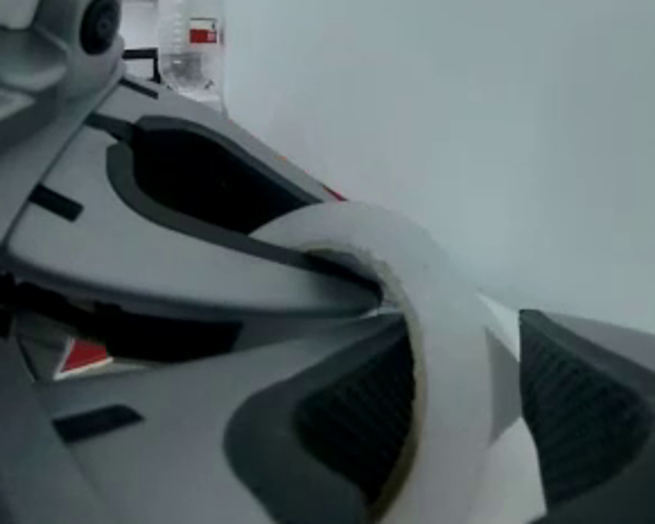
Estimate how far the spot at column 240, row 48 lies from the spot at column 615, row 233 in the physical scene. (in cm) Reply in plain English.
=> 139.3 cm
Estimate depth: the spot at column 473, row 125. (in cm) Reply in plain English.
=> Around 41.5 cm.
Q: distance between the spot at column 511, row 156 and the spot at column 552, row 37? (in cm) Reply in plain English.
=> It comes to 16.5 cm.
